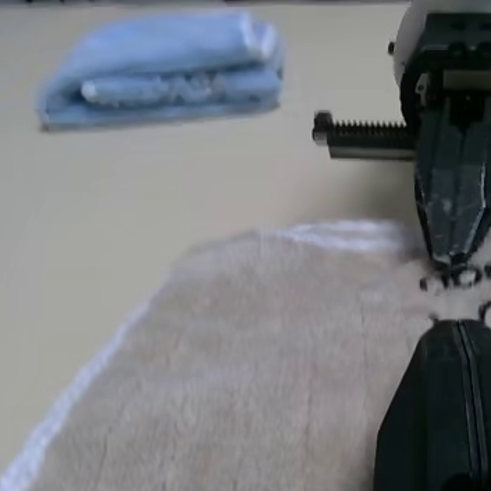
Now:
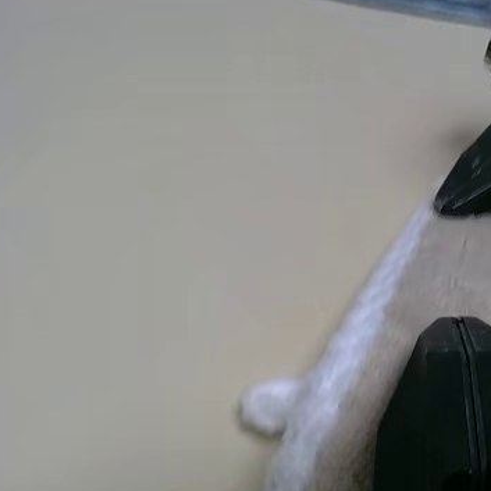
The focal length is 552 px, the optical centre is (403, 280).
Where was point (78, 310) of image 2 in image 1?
out of view
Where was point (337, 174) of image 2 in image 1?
[90, 313]
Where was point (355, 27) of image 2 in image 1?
[98, 152]
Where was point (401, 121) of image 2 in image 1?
[154, 236]
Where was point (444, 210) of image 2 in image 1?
moved
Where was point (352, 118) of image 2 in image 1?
[102, 249]
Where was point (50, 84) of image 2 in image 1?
out of view
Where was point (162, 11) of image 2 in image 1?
out of view
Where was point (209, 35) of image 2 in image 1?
out of view
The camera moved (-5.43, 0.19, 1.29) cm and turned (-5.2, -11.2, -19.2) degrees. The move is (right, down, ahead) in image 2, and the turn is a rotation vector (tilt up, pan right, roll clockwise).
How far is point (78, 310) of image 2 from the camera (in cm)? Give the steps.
Match in image 1: out of view, so can't triangulate
Depth by eye ≈ 18.8 cm
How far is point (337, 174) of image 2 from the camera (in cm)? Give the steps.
Match in image 1: (90, 313)
Lens distortion: small
Corrected for the turn = (90, 313) rotated by (5.2, 11.2, 19.2) degrees = (231, 183)
Parallax in x = 231 - 337 = -106 px
Pixels from centre = 231 - 403 = -172 px
Depth = (focal length × move right - pixels from centre × move ahead) / parallax = (552 × (-5.43) - (-172) × 1.29) / (-106) = (-2997.36 - (-221.88)) / (-106) = -2775.48 / (-106) = 26.2 cm
